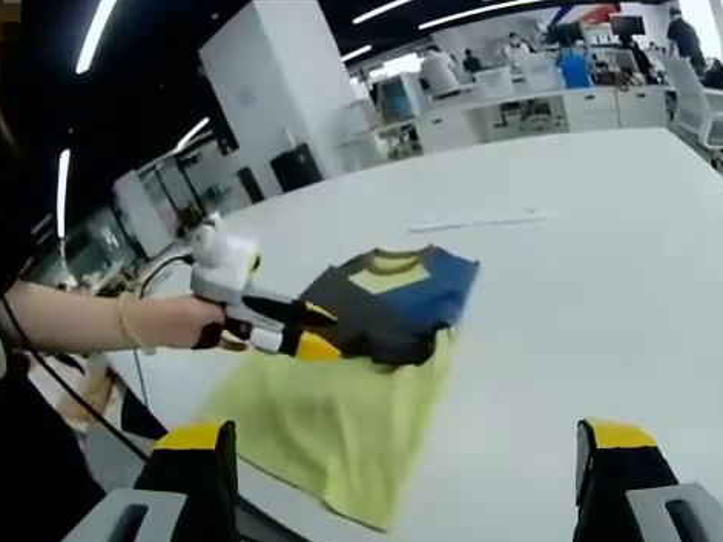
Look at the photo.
**Question:** Distance of the surface at (561, 195) from the lens?
**Answer:** From the viewpoint of this photo, the surface at (561, 195) is 0.55 metres away.

**Question:** Which is at less depth: the surface at (651, 97) or the surface at (447, 37)?
**Answer:** In the depth comparison of the surface at (651, 97) and the surface at (447, 37), the closer one is the surface at (651, 97).

**Question:** Depth of the surface at (320, 363) from the viewer?
**Answer:** Seen from the camera, the surface at (320, 363) lies at a depth of 0.44 metres.

**Question:** From this vantage point, how far off is the surface at (183, 168)?
**Answer:** Relative to the camera, the surface at (183, 168) sits at a depth of 5.65 metres.

